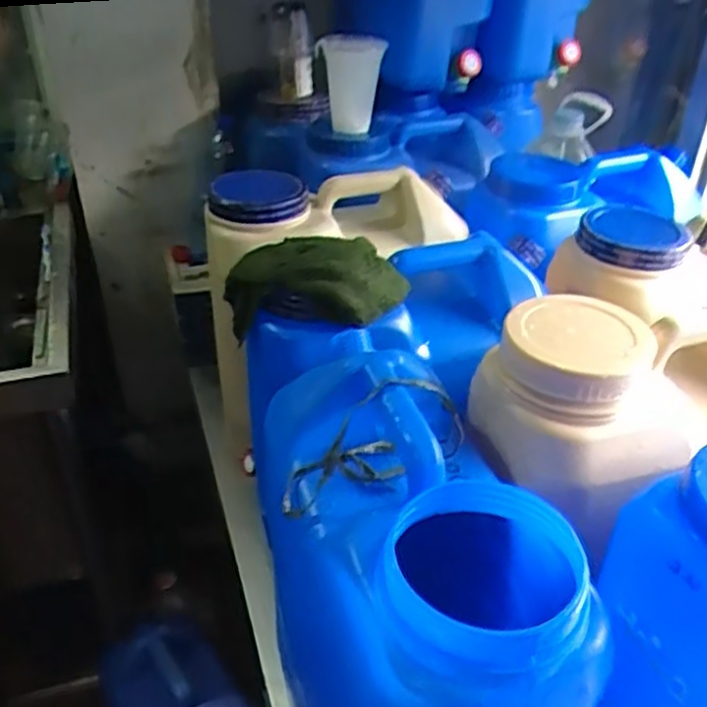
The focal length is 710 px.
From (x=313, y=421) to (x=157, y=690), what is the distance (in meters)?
0.669

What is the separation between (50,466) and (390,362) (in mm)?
585

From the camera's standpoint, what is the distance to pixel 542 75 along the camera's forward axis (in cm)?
122.5

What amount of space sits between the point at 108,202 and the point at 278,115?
0.337 meters

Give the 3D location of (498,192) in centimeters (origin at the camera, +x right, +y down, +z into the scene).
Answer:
(18.8, -21.0, 91.8)

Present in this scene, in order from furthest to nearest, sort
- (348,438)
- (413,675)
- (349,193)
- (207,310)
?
(207,310) → (349,193) → (348,438) → (413,675)

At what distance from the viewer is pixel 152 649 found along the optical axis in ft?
3.354

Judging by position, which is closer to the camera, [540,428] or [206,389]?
[540,428]

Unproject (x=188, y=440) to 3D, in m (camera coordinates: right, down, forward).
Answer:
(-0.335, 0.176, 1.434)

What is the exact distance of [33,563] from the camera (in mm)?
1044

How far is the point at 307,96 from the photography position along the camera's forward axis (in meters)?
1.152

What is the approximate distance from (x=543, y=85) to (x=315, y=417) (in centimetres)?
94.8

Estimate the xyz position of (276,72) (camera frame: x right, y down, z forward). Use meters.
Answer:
(-0.133, -0.486, 1.223)

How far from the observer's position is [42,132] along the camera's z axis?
1.293 m

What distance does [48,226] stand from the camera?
1173mm

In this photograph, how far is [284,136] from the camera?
1144 millimetres

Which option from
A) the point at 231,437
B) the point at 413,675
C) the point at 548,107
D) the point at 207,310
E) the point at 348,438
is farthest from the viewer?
the point at 548,107

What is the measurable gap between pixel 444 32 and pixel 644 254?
533 millimetres

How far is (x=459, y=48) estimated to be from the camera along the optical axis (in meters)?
1.122

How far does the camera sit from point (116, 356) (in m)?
1.321

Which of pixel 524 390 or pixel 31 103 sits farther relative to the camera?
pixel 31 103

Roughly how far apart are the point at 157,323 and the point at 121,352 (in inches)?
4.21

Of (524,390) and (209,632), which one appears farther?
(209,632)
